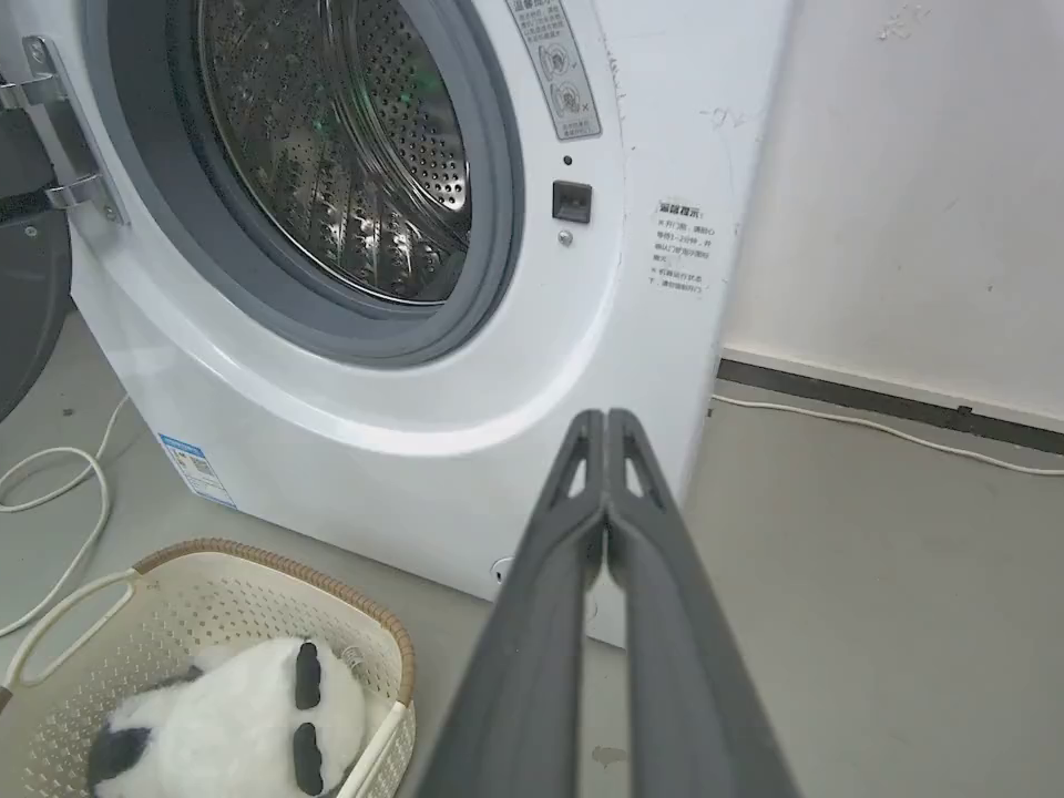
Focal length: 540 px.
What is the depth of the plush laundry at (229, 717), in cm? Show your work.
Physical size ≈ 21.4 cm
Opposite edges: (108, 717), (370, 717)
Apparent size = 370 - 108 = 262 px
Depth = focal length · physical size / apparent size = 540 · 21.4 / 262 = 44.1 cm
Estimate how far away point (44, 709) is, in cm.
41.4
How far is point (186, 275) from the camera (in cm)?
46.4
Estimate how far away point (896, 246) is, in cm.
73.7
